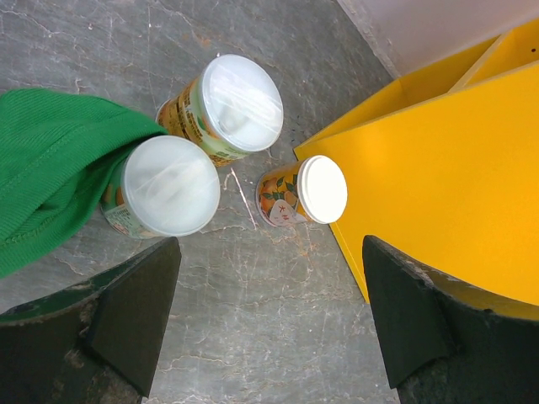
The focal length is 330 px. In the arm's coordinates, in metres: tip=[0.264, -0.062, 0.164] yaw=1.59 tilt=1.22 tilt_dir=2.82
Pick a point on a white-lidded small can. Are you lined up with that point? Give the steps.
White-lidded small can: pixel (229, 111)
Going straight down, the gripper lands at: (139, 257)
Error right in the picture ≈ 0.024 m
Error up in the picture ≈ 0.102 m
Picture right, in the arm's axes = (cos(yaw), sin(yaw)) = (cos(1.59), sin(1.59)) = (-0.019, 1.000)
Picture up, in the arm's axes = (-sin(yaw), cos(yaw)) = (-1.000, -0.019)
Move = error right × picture right + error up × picture up = 0.024 × (-0.019, 1.000) + 0.102 × (-1.000, -0.019) = (-0.102, 0.022) m
Goal = tip + move = (0.264, -0.062) + (-0.102, 0.022) = (0.162, -0.040) m
Length of the move = √((-0.102)² + 0.022²) = 0.104 m
Lined up (within 0.02 m)? 0.104 ≥ 0.02, so no
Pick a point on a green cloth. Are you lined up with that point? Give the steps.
Green cloth: pixel (64, 142)
Going straight down, the gripper lands at: (139, 257)
Error right in the picture ≈ -0.068 m
Error up in the picture ≈ 0.066 m
Picture right, in the arm's axes = (cos(yaw), sin(yaw)) = (cos(1.59), sin(1.59)) = (-0.019, 1.000)
Picture up, in the arm's axes = (-sin(yaw), cos(yaw)) = (-1.000, -0.019)
Move = error right × picture right + error up × picture up = -0.068 × (-0.019, 1.000) + 0.066 × (-1.000, -0.019) = (-0.065, -0.069) m
Goal = tip + move = (0.264, -0.062) + (-0.065, -0.069) = (0.199, -0.131) m
Length of the move = √((-0.065)² + (-0.069)²) = 0.095 m
Lined up (within 0.02 m)? 0.095 ≥ 0.02, so no
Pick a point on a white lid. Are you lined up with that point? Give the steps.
White lid: pixel (171, 188)
Going straight down, the gripper lands at: (139, 257)
Error right in the picture ≈ -0.009 m (measured parallel to the ground, though from here the point appears right of the landing spot)
Error up in the picture ≈ 0.041 m
Picture right, in the arm's axes = (cos(yaw), sin(yaw)) = (cos(1.59), sin(1.59)) = (-0.019, 1.000)
Picture up, in the arm's axes = (-sin(yaw), cos(yaw)) = (-1.000, -0.019)
Move = error right × picture right + error up × picture up = -0.009 × (-0.019, 1.000) + 0.041 × (-1.000, -0.019) = (-0.041, -0.010) m
Goal = tip + move = (0.264, -0.062) + (-0.041, -0.010) = (0.223, -0.072) m
Length of the move = √((-0.041)² + (-0.010)²) = 0.042 m
Lined up (within 0.02 m)? 0.042 ≥ 0.02, so no
